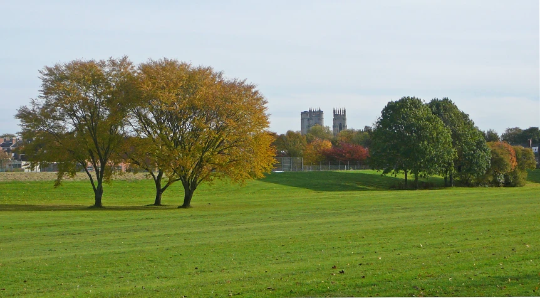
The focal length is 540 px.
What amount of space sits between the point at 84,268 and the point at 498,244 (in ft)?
44.0

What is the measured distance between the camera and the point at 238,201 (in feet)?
192

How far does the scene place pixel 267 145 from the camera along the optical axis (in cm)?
4844

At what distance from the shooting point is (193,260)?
16719mm

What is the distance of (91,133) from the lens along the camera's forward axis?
1930 inches

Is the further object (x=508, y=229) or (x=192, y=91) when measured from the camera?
(x=192, y=91)

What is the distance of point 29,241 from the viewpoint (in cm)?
2247

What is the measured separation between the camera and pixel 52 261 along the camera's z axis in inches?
671

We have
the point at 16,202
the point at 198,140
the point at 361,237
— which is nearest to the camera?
the point at 361,237

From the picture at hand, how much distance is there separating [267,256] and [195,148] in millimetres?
29890

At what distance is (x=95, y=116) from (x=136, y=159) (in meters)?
5.48

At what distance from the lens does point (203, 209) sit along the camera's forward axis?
1757 inches

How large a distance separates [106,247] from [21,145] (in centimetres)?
3491

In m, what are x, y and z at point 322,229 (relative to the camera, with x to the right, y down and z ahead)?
(2.45, 3.71, 24.97)

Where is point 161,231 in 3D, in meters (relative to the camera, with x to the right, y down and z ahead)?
(-5.15, 3.94, 25.70)

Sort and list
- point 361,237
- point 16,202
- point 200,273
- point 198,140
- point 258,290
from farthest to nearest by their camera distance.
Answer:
point 16,202, point 198,140, point 361,237, point 200,273, point 258,290

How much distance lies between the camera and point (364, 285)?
484 inches

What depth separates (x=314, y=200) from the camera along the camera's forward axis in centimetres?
5469

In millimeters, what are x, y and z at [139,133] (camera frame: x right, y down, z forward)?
(-11670, -1399, 48156)

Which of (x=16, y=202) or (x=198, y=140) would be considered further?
(x=16, y=202)

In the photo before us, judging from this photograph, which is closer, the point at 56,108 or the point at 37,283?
the point at 37,283

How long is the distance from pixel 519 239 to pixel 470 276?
7.85 meters

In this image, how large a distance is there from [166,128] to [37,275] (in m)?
32.5
